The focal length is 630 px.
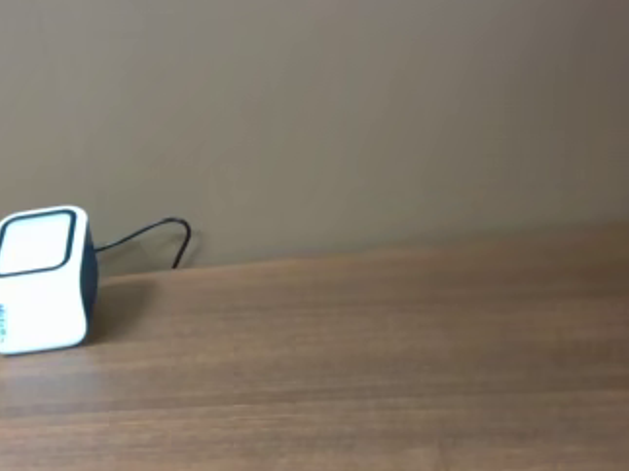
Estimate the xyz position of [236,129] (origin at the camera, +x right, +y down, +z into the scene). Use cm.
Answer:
(-7.5, -9.9, 59.9)

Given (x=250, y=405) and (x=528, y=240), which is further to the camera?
(x=528, y=240)

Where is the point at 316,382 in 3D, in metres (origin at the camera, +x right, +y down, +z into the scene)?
(0.000, 0.102, 0.435)

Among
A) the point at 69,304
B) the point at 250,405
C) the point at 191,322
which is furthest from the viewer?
the point at 191,322

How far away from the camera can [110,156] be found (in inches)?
23.74

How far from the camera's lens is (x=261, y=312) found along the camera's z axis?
534 mm

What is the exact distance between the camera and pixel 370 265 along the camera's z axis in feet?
1.98

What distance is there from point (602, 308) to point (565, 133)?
186 mm

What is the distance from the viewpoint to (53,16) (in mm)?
554

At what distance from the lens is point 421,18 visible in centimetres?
57.1

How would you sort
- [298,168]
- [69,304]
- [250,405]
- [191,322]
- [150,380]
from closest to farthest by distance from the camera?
[250,405]
[150,380]
[69,304]
[191,322]
[298,168]

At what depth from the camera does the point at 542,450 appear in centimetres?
36.3

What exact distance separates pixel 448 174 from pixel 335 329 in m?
0.21

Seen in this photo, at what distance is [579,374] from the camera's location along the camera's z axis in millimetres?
425

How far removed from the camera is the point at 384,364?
1.477 ft

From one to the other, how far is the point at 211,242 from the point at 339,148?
0.519 ft

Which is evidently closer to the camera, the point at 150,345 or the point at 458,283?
the point at 150,345

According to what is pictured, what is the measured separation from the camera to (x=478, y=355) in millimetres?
453

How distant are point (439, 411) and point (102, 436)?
21.7 cm

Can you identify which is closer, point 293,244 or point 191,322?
point 191,322

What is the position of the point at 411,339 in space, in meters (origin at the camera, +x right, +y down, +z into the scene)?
(0.070, 0.078, 0.478)

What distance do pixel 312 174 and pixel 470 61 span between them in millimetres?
169

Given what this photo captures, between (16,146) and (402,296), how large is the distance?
39.4 cm
